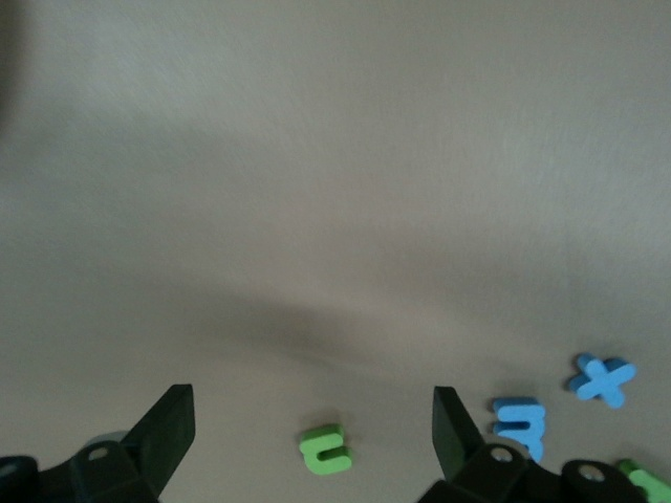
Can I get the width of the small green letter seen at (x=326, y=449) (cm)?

2.4 centimeters

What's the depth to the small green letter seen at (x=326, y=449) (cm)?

21.5 centimeters

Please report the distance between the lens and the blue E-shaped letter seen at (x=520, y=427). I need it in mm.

210 millimeters

